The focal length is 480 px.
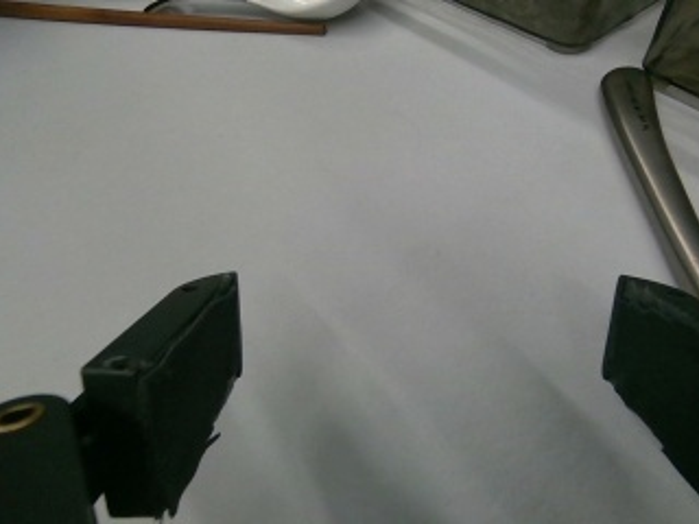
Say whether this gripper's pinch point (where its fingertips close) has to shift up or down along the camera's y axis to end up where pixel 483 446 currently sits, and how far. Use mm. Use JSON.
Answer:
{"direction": "down", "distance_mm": 33}

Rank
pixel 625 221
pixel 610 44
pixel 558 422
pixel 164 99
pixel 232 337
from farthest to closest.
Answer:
1. pixel 164 99
2. pixel 610 44
3. pixel 625 221
4. pixel 558 422
5. pixel 232 337

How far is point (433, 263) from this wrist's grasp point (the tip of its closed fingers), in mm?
29

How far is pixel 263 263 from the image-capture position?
14.7cm

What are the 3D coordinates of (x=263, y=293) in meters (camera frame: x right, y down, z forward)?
(-0.025, 0.009, 0.140)

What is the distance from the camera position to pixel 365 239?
14.6cm

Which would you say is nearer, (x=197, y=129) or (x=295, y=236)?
(x=295, y=236)

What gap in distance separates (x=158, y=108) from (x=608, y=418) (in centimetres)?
20.0

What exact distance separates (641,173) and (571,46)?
0.07 meters

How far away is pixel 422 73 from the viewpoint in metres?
0.19

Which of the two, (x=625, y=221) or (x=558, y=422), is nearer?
(x=558, y=422)

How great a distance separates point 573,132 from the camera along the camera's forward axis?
161 millimetres

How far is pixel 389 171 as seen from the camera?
163mm

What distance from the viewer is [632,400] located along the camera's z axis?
0.266 feet

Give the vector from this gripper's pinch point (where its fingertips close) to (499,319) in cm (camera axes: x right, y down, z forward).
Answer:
(2.5, 0.7, 1.2)

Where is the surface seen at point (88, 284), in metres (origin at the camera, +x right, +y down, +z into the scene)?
(-0.082, 0.007, 0.152)

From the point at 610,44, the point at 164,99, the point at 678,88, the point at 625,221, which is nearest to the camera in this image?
the point at 625,221

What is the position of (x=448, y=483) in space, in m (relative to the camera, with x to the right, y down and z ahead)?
(0.022, 0.049, 0.103)

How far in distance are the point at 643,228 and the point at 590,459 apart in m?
0.07

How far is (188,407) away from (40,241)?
5.15 inches

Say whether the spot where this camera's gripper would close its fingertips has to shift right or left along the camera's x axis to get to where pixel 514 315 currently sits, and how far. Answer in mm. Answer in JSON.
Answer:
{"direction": "right", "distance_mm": 29}

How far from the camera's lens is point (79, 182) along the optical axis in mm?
183

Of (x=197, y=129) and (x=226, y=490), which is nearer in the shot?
(x=226, y=490)

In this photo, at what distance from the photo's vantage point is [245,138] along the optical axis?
0.18 metres

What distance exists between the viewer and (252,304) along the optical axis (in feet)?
0.46

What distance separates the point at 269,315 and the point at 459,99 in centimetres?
11.0

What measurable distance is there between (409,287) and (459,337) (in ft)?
0.07
